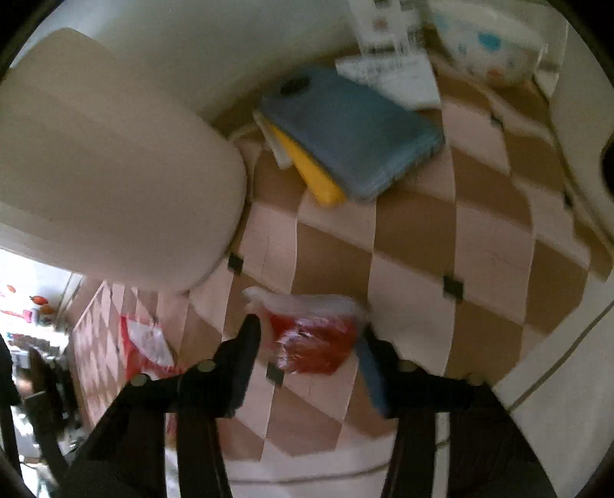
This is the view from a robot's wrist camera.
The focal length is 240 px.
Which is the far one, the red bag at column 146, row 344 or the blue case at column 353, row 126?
The red bag, I'd say.
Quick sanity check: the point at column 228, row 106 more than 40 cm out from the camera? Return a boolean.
False
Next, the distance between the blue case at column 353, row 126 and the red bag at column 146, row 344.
Estimated: 27.0 cm.
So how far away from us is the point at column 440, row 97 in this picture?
Estimated at 13.3 cm.
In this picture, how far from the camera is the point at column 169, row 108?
Roughly 10.9 cm from the viewpoint.
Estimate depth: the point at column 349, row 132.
I'd say 13.8 cm.
